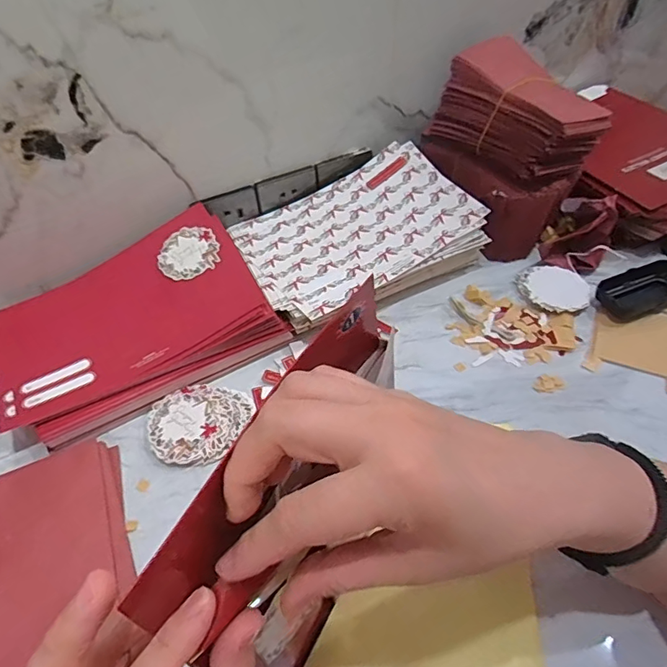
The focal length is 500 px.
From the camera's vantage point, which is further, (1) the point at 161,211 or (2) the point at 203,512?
(1) the point at 161,211

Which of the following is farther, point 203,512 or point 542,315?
point 542,315

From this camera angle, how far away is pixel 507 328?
553 mm

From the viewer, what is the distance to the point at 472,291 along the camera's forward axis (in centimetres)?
59.1

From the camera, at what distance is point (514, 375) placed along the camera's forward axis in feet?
1.702

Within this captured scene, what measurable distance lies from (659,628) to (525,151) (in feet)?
1.508

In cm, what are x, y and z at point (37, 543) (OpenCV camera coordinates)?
(-24.5, 17.4, 41.1)

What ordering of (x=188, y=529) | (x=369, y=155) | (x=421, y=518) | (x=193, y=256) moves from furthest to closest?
1. (x=369, y=155)
2. (x=193, y=256)
3. (x=188, y=529)
4. (x=421, y=518)

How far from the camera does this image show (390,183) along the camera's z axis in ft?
2.087

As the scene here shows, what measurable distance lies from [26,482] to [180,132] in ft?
1.264

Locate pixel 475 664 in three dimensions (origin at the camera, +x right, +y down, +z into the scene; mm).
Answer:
(100, 232, 349)

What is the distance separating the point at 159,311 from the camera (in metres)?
0.531

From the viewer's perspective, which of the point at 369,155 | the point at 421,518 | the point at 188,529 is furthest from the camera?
the point at 369,155

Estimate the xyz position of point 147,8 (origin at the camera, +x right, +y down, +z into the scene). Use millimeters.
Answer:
(-174, -304, 464)

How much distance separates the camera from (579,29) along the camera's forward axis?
71.8 cm

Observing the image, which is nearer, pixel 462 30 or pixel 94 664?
pixel 94 664

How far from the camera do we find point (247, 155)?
0.598 metres

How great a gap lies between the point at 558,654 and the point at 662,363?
0.320 m

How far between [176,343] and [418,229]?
0.306m

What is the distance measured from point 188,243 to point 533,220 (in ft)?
1.342

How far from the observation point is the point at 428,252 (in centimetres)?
56.7

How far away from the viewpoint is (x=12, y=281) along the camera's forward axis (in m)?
0.567

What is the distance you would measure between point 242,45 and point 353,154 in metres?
0.196
